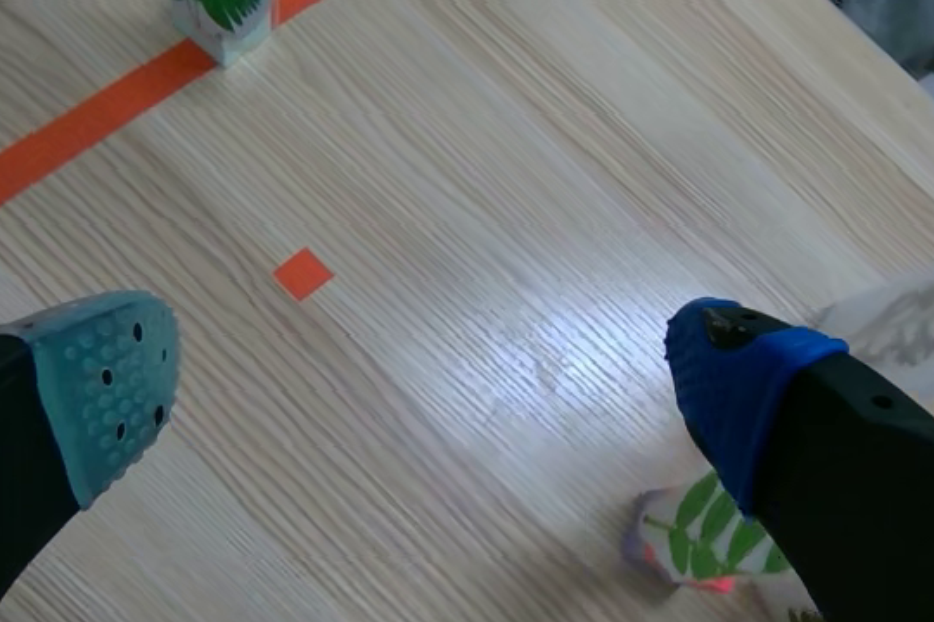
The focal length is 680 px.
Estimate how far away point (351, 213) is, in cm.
32.2
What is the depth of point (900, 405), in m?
0.08
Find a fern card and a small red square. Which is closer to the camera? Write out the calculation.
Fern card: at (689, 533), depth ≈ 26.7 cm
Small red square: at (300, 273), depth ≈ 30.7 cm
Depths: 26.7 < 30.7
Answer: fern card
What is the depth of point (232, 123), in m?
0.32
